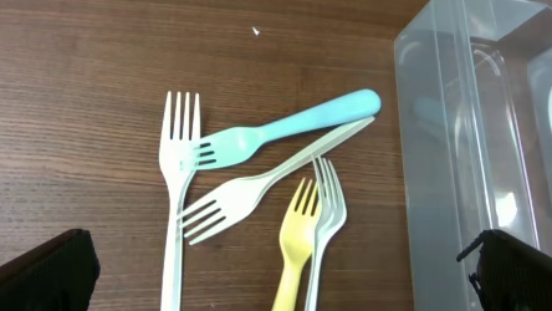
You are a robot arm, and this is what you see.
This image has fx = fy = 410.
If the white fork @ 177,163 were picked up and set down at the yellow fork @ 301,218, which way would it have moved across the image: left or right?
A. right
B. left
A.
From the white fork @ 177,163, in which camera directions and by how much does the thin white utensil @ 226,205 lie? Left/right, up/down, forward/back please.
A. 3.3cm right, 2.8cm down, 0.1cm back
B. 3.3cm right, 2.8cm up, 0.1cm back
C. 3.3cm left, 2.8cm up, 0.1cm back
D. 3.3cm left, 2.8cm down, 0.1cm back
A.
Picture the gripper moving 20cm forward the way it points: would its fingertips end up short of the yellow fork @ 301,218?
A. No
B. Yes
A.
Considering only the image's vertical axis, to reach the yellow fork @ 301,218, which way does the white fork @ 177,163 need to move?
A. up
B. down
B.
